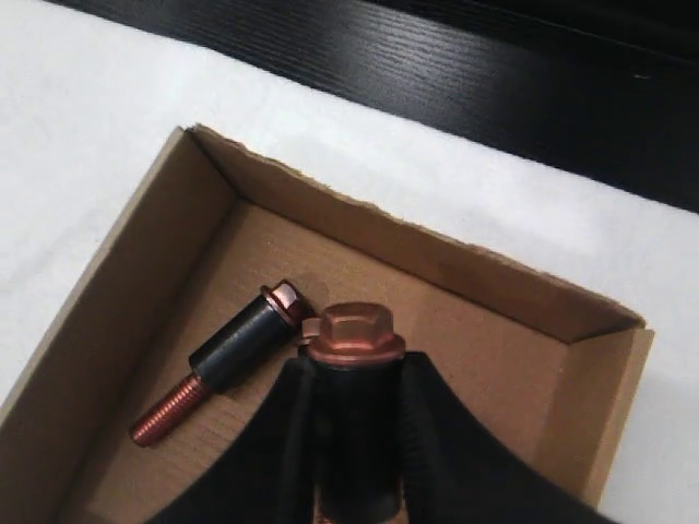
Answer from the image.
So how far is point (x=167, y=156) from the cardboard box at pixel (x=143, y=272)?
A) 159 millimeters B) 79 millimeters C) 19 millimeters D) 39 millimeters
D
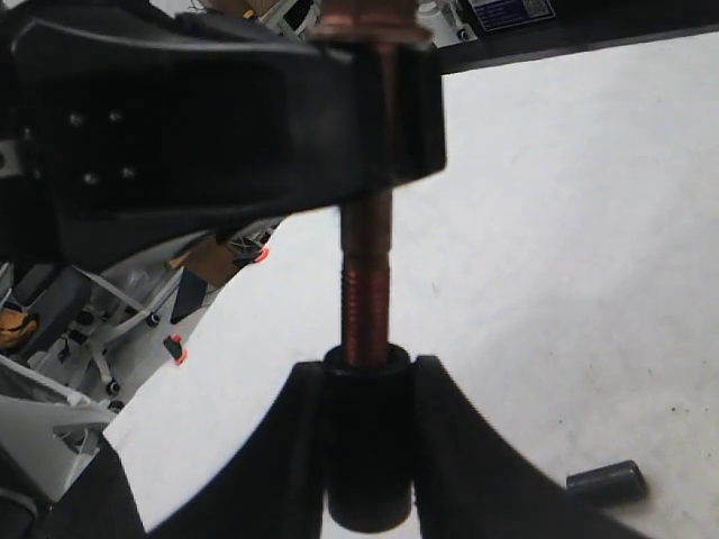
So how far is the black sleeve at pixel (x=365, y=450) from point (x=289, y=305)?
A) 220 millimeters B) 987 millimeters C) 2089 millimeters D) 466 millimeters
D
